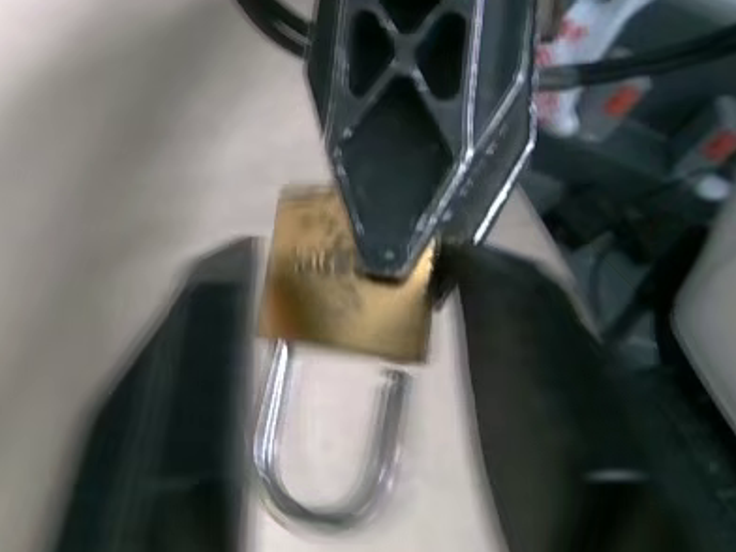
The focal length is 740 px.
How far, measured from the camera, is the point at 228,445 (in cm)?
6.9

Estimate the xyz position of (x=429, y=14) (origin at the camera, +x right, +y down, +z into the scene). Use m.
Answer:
(0.008, -0.034, 0.093)

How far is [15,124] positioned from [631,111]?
2.791ft

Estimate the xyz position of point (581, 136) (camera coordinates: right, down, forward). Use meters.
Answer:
(0.257, -0.172, 0.919)

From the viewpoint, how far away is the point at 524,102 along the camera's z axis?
0.321 ft

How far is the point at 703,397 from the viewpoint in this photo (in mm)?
274

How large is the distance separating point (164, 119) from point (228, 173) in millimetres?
33

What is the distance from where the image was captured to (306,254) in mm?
101

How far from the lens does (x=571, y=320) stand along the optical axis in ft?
0.278

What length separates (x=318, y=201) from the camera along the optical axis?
3.98 inches

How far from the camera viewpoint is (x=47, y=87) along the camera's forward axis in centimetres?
25.6

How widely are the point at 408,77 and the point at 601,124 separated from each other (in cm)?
89.2

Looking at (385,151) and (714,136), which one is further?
(714,136)

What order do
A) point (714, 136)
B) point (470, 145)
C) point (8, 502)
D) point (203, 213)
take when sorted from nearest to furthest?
point (470, 145) < point (8, 502) < point (203, 213) < point (714, 136)

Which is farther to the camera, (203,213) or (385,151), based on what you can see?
(203,213)

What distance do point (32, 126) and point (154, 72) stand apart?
5.8 cm

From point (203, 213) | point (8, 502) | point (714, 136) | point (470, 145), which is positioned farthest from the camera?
point (714, 136)

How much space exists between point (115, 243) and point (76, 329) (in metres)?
0.034

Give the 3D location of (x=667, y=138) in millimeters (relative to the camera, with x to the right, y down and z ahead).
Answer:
(378, -177, 971)

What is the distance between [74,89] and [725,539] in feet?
0.830

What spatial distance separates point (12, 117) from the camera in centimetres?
24.2

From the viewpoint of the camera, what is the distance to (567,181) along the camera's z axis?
37.83 inches
